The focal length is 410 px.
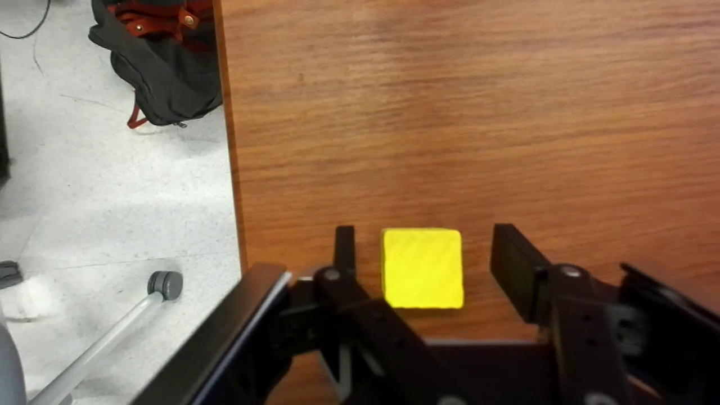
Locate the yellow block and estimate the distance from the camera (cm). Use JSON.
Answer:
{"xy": [423, 269], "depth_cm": 15.9}

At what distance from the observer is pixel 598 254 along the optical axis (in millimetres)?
187

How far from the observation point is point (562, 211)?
188mm

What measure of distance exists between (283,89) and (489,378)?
6.08 inches

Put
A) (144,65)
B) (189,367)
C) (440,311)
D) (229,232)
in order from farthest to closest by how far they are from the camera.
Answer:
(229,232) > (144,65) > (440,311) > (189,367)

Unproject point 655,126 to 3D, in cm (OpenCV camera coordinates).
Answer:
(13.4, -3.5, 18.7)

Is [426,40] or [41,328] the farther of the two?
[41,328]

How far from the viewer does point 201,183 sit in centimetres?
95.2

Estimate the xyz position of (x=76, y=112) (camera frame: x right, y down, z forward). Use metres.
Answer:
(-0.651, -0.209, 0.952)

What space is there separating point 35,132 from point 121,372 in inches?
23.23

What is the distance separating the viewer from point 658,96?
188 mm

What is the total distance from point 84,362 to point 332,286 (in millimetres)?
918

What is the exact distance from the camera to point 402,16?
0.634 ft

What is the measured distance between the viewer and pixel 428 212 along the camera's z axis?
0.19 metres

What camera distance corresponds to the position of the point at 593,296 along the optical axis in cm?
11.3

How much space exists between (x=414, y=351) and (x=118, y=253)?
1048 mm

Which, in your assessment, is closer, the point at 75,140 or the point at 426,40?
the point at 426,40

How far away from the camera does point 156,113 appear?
76.5 cm
